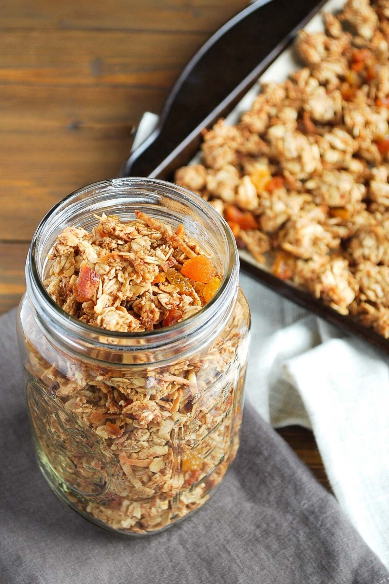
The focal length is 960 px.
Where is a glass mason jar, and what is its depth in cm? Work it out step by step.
Pixel: (135, 371)
Endpoints: (135, 178), (135, 534)
Apparent size = 534 - 178 = 356 px
Real size ≈ 14.8 cm
Depth = focal length · real size / apparent size = 960 · 14.8 / 356 = 39.9 cm
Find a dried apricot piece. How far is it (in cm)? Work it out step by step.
Pixel: (86, 284)
Endpoints: (81, 301), (89, 268)
Apparent size = √((89 - 81)² + (301 - 268)²) = 34 px
Real size ≈ 1.3 cm
Depth = focal length · real size / apparent size = 960 · 1.3 / 34 = 36.7 cm
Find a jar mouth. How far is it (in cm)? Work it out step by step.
Pixel: (140, 201)
Endpoints: (29, 252), (236, 249)
Apparent size = √((236 - 29)² + (252 - 249)²) = 207 px
Real size ≈ 8.5 cm
Depth = focal length · real size / apparent size = 960 · 8.5 / 207 = 39.4 cm
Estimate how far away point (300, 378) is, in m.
0.512
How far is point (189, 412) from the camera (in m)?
0.390
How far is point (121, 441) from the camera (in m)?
0.383
